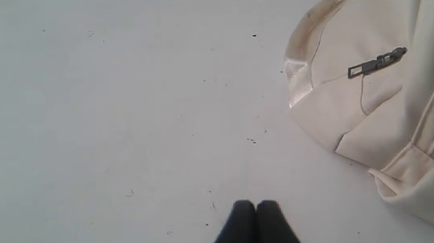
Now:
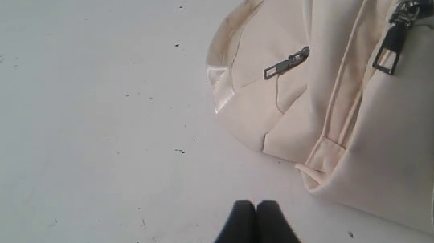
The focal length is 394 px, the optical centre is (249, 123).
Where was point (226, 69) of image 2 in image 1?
[305, 63]
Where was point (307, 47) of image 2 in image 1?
[400, 49]
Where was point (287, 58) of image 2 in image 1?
[375, 59]
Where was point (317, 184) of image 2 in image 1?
[394, 193]
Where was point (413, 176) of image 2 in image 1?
out of view
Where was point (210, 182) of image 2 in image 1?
[280, 175]
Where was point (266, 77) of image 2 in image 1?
[350, 76]
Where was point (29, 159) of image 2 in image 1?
[110, 131]
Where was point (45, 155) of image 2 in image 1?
[125, 129]
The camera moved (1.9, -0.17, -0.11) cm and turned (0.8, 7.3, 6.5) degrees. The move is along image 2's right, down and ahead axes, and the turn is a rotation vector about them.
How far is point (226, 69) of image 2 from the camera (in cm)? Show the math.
Same point in image 1: (305, 63)
Lens distortion: small
With the camera's turn undone = (305, 63) rotated by (-0.8, -7.3, -6.5) degrees = (248, 66)
Disparity in x = 248 − 226 = 22 px
Pixels from centre = 248 − 249 = -1 px
Depth = (focal length × move right − pixels from centre × move ahead) ÷ disparity = (394 × 1.9 − (-1) × (-0.11)) ÷ 22 = (748.6 − 0.11) ÷ 22 = 748.49 ÷ 22 = 34.0 cm
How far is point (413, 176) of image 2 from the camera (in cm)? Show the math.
Same point in image 1: out of view, so can't triangulate
Estimated depth ≈ 21.2 cm
